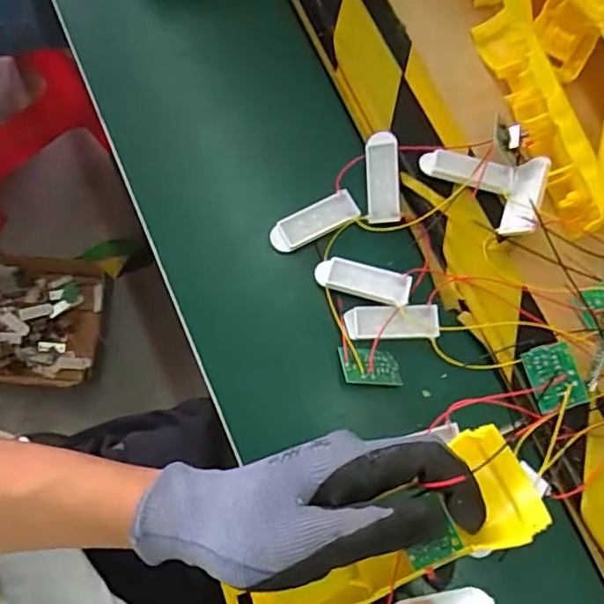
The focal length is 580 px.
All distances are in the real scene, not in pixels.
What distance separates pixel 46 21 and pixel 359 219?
565mm

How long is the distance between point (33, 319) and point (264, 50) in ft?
2.718

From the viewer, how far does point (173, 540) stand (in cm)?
28.0

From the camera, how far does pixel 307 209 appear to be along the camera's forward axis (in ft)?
1.224

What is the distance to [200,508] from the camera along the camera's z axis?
278 millimetres

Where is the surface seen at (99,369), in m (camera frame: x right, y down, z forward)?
(-0.373, 0.124, 1.080)

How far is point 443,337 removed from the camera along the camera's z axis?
1.166ft

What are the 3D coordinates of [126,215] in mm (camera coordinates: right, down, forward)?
(-370, -183, 1231)

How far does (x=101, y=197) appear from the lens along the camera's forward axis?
1.197 meters

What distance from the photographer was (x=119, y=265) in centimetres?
114.5

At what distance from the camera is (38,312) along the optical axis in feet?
3.552

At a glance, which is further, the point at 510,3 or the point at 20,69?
the point at 20,69

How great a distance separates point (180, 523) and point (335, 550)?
77 mm

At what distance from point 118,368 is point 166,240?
0.745m

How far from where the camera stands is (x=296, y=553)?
0.253 metres

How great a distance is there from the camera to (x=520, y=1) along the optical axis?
0.350m

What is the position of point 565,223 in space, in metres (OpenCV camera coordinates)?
(0.158, -0.047, 0.351)

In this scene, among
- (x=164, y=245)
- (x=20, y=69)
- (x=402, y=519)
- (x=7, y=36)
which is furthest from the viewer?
(x=20, y=69)

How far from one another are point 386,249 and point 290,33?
0.599ft

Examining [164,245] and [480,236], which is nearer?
[480,236]

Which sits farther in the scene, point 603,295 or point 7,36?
point 7,36

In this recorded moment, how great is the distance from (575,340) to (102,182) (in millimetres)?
1043

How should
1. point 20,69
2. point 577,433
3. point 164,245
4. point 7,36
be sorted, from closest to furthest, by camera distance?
1. point 577,433
2. point 164,245
3. point 7,36
4. point 20,69
